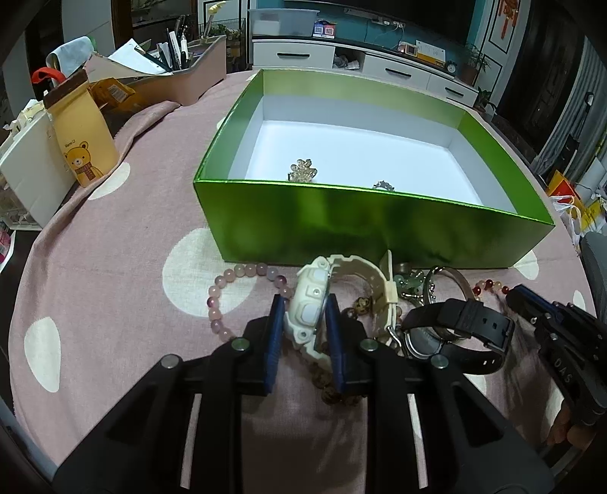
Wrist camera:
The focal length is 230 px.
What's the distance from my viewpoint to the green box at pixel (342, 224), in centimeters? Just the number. 11.9
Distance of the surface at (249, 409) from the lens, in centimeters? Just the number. 10.4
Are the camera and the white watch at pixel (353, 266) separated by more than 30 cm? no
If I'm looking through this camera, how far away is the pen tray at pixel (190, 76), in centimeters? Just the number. 26.5
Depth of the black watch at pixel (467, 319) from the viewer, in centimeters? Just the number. 8.9
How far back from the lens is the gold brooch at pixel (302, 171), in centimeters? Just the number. 19.4
